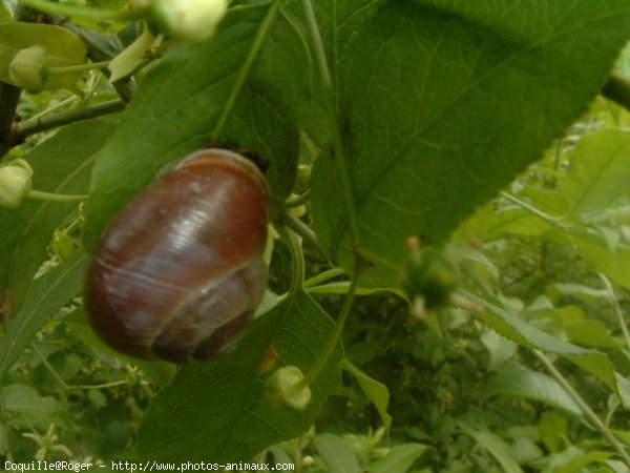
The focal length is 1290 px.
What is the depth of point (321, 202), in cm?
14.1
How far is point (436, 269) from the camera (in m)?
0.12
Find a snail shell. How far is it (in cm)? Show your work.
Pixel: (184, 262)
Opposite edges: (125, 352), (247, 161)
Span in the image = sqrt((247 - 125)^2 + (352 - 161)^2) = 227 px
True span: about 2.2 cm
Distance = focal length * true span / span in the image = 1290 * 2.2 / 227 = 12.5 cm
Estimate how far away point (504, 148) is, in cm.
12.0
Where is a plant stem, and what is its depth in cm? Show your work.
Pixel: (332, 336)
Opposite edges: (305, 387), (359, 271)
Span in the image = sqrt((359 - 305)^2 + (387 - 271)^2) = 128 px
True span: about 1.3 cm
Distance = focal length * true span / span in the image = 1290 * 1.3 / 128 = 13.1 cm
